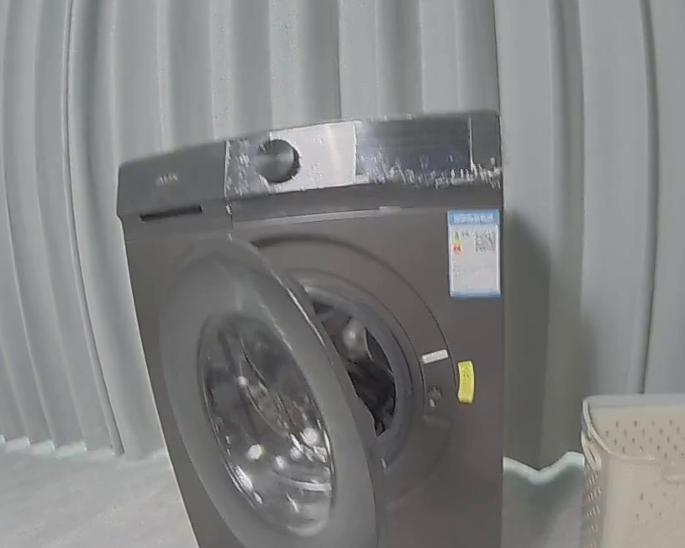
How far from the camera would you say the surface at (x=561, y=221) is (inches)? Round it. 40
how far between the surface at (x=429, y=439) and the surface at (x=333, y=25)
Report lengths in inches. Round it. 42
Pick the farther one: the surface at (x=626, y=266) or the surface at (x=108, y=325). surface at (x=108, y=325)
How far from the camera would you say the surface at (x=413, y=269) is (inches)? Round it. 23
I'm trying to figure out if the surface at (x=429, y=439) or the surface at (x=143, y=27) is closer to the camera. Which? surface at (x=429, y=439)
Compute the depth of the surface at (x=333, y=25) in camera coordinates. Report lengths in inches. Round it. 45
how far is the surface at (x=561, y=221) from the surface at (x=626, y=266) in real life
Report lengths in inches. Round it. 8
